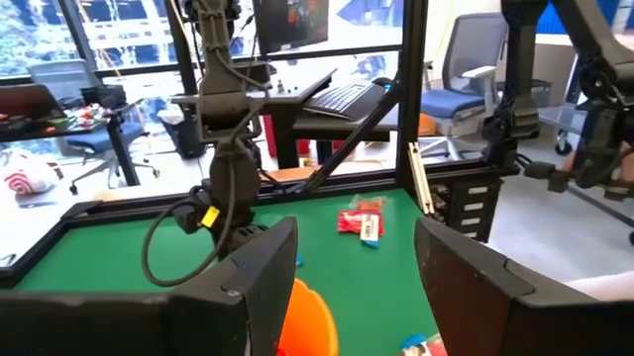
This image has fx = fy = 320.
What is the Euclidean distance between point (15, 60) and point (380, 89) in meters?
I'd say 3.23m.
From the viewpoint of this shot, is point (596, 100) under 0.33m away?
nope
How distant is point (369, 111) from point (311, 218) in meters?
It's about 0.53m.
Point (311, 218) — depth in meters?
0.64m from the camera.
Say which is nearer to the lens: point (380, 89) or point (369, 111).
Point (369, 111).
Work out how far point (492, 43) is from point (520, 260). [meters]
I get 1.72m.
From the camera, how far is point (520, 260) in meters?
1.63m or so.
